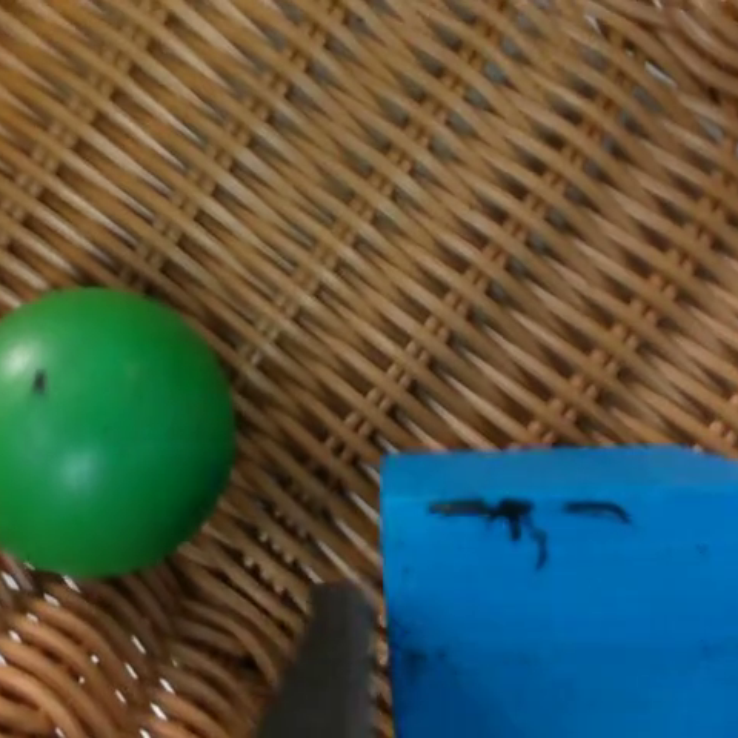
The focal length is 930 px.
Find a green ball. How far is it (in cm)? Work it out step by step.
Position in the image: (91, 415)
Edge pixels: (91, 288), (91, 575)
Size in the image = 575 - 288 = 287 px
Real size ~ 4.4 cm
Depth = focal length * real size / size in the image = 930 * 4.4 / 287 = 14.3 cm
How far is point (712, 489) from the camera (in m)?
0.11
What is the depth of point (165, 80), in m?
0.17
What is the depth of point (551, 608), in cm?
11.2
